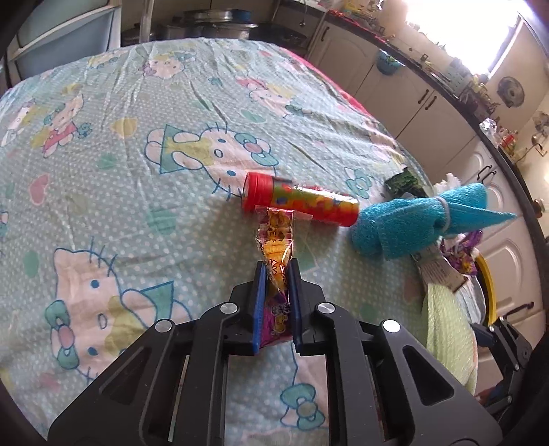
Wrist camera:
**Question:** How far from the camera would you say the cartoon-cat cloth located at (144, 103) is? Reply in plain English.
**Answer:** It's 18.6 cm away.

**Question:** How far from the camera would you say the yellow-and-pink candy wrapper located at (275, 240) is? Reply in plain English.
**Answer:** About 13.4 cm from the camera.

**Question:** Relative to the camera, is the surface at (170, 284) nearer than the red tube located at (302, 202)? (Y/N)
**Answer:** Y

